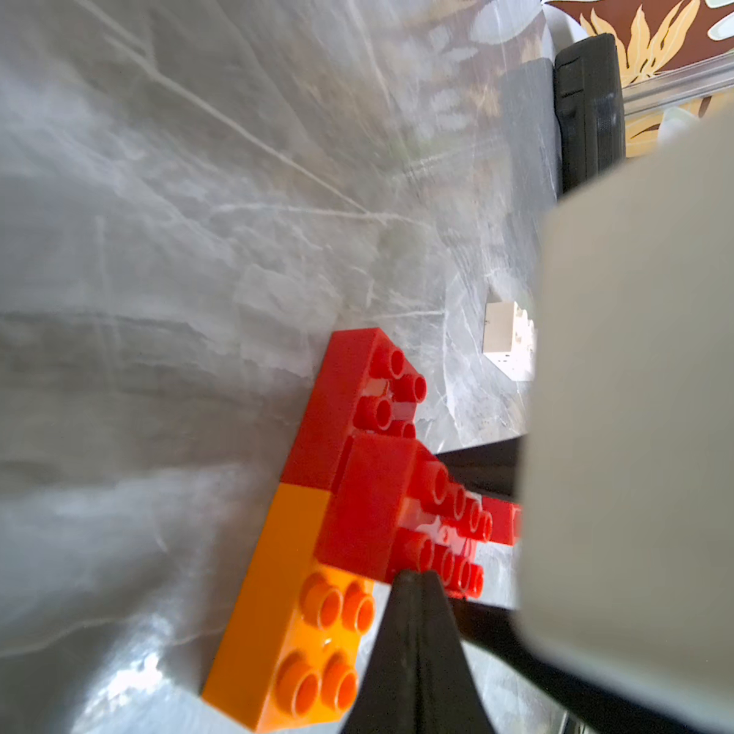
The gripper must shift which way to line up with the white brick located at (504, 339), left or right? right
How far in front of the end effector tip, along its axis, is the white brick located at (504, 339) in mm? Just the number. 170
